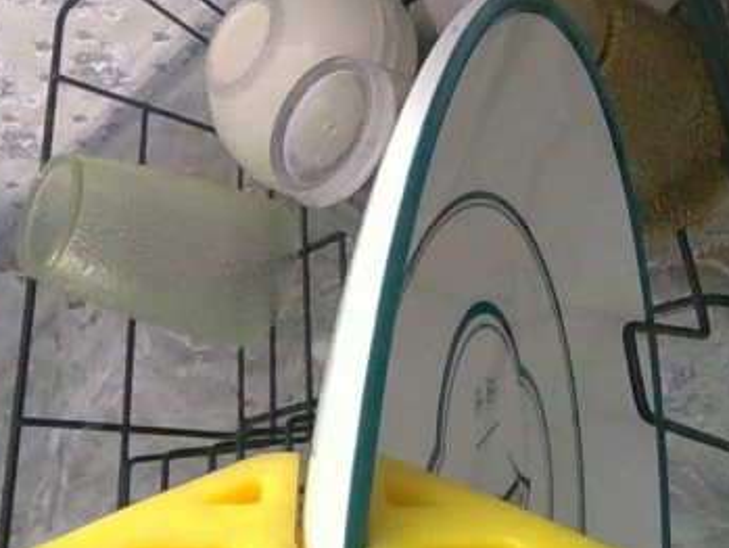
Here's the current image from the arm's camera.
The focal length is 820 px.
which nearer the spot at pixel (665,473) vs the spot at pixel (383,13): the spot at pixel (665,473)
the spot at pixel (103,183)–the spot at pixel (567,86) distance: 9.3in
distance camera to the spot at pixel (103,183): 13.6in
